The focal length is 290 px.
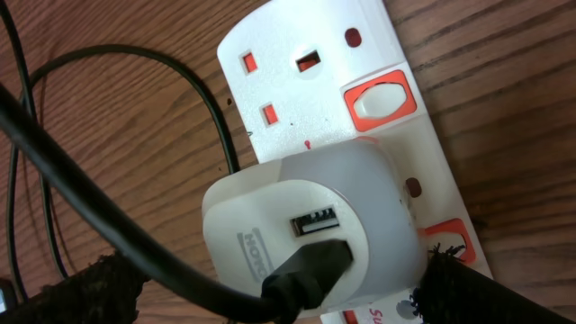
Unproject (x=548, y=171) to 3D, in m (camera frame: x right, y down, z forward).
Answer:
(0.093, 0.004, 0.102)

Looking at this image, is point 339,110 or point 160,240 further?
point 160,240

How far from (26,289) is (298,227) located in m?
0.339

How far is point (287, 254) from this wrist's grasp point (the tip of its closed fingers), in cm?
1.6

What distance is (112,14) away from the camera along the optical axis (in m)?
0.178

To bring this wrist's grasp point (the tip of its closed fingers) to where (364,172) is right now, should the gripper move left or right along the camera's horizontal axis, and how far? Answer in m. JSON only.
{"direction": "right", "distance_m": 0.020}

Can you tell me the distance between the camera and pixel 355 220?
7.2 cm

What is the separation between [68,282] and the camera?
0.222ft

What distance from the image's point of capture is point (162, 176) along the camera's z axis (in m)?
0.181

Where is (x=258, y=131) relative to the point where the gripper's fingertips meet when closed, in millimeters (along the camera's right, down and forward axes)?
(-11, -46, 23)

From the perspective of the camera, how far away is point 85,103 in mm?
201

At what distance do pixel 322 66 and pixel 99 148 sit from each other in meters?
0.175

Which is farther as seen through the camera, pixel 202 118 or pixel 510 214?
pixel 202 118

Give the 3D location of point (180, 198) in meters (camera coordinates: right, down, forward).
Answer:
(-0.064, 0.023, 0.177)

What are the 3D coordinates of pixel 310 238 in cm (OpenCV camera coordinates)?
(0.7, 2.1, 7.8)

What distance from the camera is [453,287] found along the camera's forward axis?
0.262 ft

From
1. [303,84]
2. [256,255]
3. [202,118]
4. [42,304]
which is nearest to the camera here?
[42,304]

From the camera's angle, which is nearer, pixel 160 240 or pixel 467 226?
pixel 467 226

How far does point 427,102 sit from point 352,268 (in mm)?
75

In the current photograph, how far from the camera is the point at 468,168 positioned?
0.366 feet

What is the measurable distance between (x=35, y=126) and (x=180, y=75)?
123 millimetres

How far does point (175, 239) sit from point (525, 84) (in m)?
0.191

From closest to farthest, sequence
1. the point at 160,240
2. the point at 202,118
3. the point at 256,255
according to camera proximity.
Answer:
1. the point at 256,255
2. the point at 202,118
3. the point at 160,240

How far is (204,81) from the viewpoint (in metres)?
0.157

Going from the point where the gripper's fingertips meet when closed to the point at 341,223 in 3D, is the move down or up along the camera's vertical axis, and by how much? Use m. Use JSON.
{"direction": "up", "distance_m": 0.019}

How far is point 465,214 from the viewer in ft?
0.323

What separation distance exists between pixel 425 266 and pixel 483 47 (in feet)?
0.268
